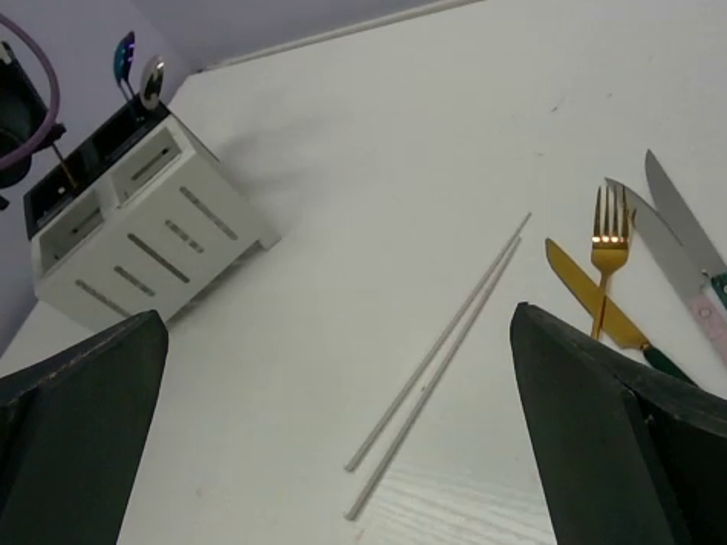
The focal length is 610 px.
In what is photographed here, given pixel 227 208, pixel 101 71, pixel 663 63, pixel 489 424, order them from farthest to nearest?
pixel 101 71
pixel 227 208
pixel 663 63
pixel 489 424

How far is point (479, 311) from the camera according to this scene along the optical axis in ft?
1.432

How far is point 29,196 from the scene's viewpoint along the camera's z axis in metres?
0.646

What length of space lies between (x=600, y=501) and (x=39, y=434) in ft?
0.287

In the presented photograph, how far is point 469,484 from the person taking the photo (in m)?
0.372

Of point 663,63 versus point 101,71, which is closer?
point 663,63

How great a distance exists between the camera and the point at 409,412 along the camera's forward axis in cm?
42.1

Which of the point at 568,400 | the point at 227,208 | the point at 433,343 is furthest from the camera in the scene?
the point at 227,208

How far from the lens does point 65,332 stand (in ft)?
2.340

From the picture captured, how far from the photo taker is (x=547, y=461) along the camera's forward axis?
0.125m

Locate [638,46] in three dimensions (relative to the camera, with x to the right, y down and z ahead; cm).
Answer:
(23.4, -19.1, 50.3)

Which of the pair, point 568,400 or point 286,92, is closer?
point 568,400

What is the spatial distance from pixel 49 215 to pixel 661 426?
626 mm

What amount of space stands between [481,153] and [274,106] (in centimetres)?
34.0

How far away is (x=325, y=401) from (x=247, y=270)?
192mm

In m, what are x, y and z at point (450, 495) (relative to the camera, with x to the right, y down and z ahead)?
(0.053, 0.135, 0.374)

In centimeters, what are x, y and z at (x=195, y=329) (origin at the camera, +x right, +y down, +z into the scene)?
(-16.4, 5.6, 59.0)

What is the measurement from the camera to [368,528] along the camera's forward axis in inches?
15.33

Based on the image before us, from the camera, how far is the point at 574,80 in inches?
20.41

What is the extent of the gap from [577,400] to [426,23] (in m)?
0.671

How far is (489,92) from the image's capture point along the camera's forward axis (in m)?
0.568

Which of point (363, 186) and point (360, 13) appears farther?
point (360, 13)

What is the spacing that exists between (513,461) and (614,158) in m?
0.237
